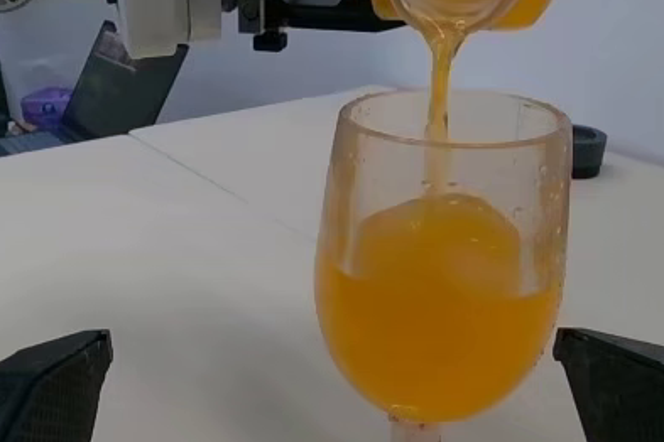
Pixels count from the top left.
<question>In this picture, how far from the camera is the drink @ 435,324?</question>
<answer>17.5 cm.</answer>
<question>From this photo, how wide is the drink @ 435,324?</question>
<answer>Best guess: 5.9 cm.</answer>
